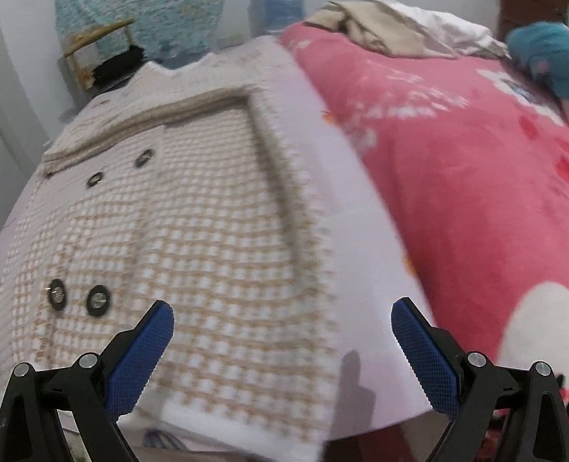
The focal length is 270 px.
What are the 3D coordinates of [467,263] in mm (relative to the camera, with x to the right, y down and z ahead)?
(118, 21, 145)

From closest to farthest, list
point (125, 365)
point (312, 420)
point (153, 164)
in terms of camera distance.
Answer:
point (125, 365) → point (312, 420) → point (153, 164)

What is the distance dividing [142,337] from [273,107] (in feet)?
0.828

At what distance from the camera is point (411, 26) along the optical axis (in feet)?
1.204

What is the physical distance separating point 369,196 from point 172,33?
1.841 m

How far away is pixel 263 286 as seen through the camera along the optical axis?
0.564 feet

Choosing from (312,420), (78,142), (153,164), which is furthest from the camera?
(78,142)

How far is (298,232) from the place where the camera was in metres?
0.173

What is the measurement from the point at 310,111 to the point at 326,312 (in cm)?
23.2

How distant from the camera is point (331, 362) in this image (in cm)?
12.5

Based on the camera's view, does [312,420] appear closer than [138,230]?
Yes

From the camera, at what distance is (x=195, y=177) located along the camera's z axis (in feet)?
0.808

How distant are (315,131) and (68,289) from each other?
278mm

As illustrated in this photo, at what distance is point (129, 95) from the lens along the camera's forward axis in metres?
0.438

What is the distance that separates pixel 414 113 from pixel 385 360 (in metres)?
0.229

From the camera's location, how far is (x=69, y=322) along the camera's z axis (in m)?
0.159

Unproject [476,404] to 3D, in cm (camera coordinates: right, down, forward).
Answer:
(5.0, 4.6, 4.6)

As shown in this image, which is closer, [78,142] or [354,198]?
[354,198]

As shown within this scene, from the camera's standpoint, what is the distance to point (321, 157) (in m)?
0.230

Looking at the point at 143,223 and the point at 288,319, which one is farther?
the point at 143,223

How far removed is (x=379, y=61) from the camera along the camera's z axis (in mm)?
343

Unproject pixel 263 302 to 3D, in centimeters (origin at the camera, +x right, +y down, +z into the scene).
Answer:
(-1.3, 4.5, 16.5)

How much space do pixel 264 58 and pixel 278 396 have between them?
43.8 centimetres
